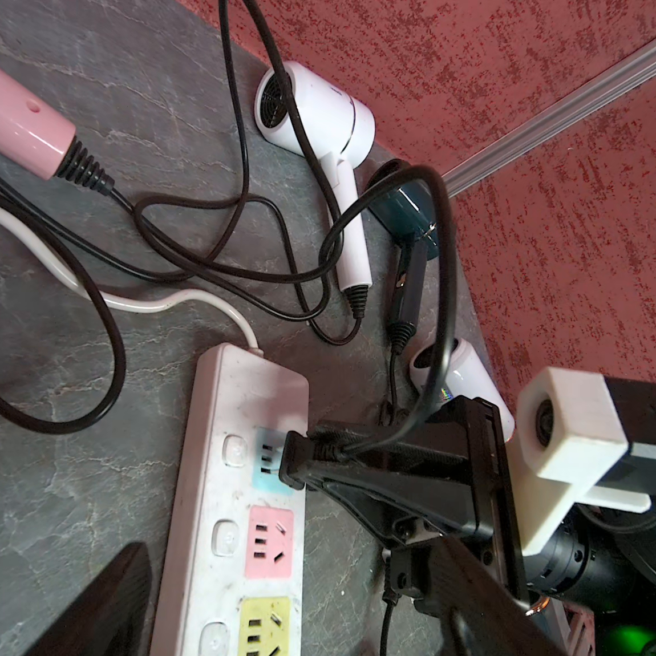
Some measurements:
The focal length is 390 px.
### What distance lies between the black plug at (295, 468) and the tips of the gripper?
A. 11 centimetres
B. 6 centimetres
A

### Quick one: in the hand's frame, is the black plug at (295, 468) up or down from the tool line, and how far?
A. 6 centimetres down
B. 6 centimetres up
A

